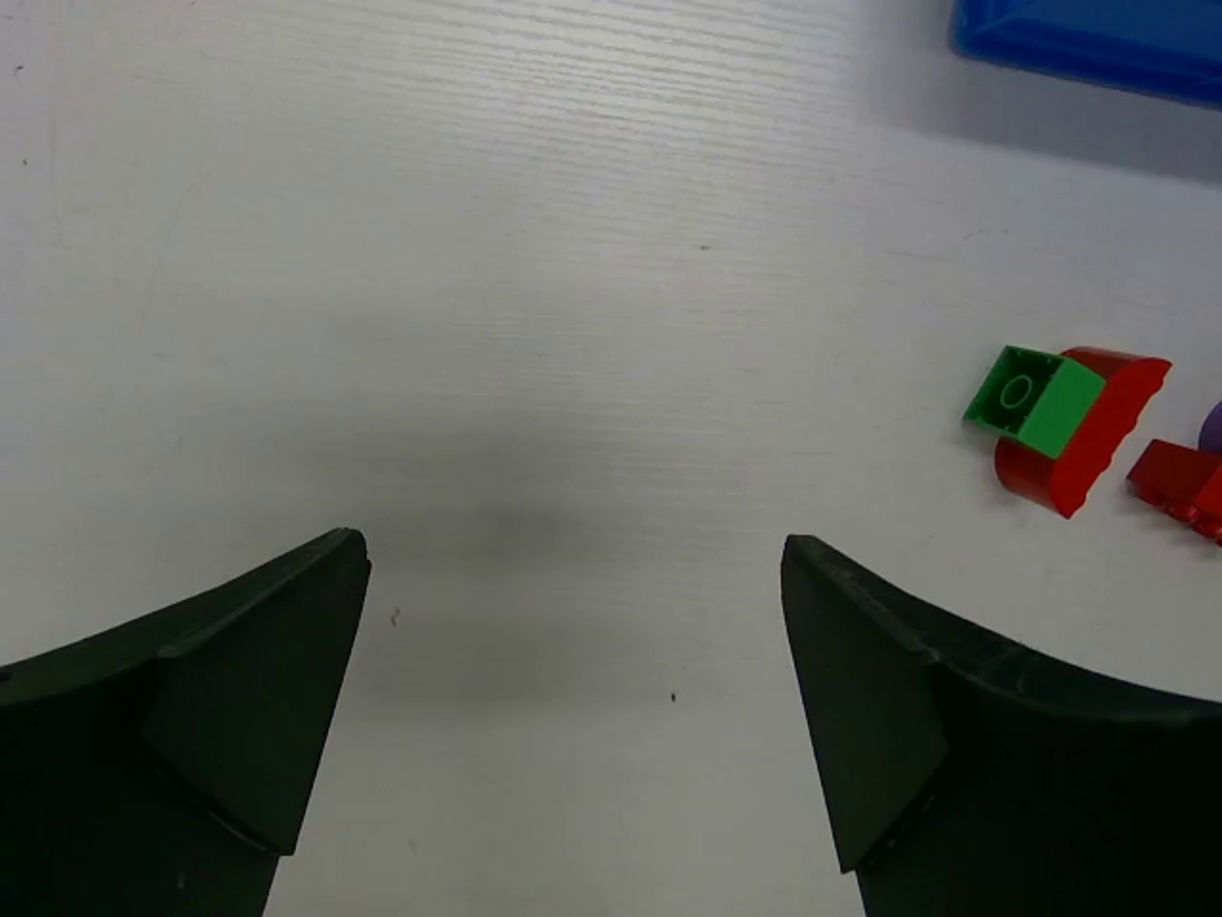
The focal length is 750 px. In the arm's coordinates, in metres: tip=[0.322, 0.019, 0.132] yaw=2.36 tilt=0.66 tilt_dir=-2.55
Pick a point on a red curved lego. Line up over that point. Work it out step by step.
Red curved lego: pixel (1054, 482)
Going straight down, the gripper lands at: (531, 431)
Error right in the picture ≈ 0.184 m
Error up in the picture ≈ -0.017 m
Picture right, in the arm's axes = (cos(yaw), sin(yaw)) = (cos(2.36), sin(2.36)) = (-0.710, 0.704)
Picture up, in the arm's axes = (-sin(yaw), cos(yaw)) = (-0.704, -0.710)
Move = error right × picture right + error up × picture up = 0.184 × (-0.710, 0.704) + (-0.017) × (-0.704, -0.710) = (-0.119, 0.142) m
New position = tip + move = (0.322, 0.019) + (-0.119, 0.142) = (0.203, 0.161) m
Distance to move = √((-0.119)² + 0.142²) = 0.185 m
Lined up before the move (within 0.02 m)? 0.185 ≥ 0.02, so no
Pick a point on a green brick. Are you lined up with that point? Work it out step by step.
Green brick: pixel (1033, 400)
Going straight down, the gripper lands at: (531, 431)
Error right in the picture ≈ 0.174 m
Error up in the picture ≈ 0.012 m
Picture right, in the arm's axes = (cos(yaw), sin(yaw)) = (cos(2.36), sin(2.36)) = (-0.710, 0.704)
Picture up, in the arm's axes = (-sin(yaw), cos(yaw)) = (-0.704, -0.710)
Move = error right × picture right + error up × picture up = 0.174 × (-0.710, 0.704) + 0.012 × (-0.704, -0.710) = (-0.132, 0.114) m
New position = tip + move = (0.322, 0.019) + (-0.132, 0.114) = (0.190, 0.133) m
Distance to move = √((-0.132)² + 0.114²) = 0.174 m
Lined up (within 0.02 m)? 0.174 ≥ 0.02, so no
